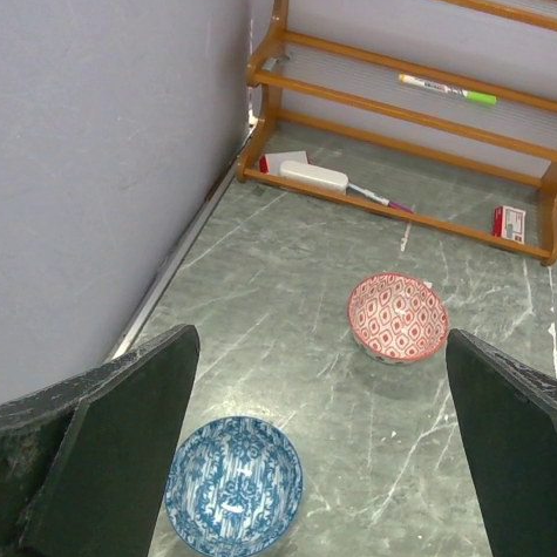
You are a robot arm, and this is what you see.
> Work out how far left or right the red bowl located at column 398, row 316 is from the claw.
88 millimeters to the right.
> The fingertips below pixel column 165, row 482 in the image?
No.
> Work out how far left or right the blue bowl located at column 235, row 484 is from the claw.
88 millimeters to the left.
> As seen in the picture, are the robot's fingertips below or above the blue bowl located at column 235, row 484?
Above.
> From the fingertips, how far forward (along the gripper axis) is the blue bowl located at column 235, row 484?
Around 51 millimeters.
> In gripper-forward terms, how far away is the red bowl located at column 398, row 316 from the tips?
Around 259 millimeters.
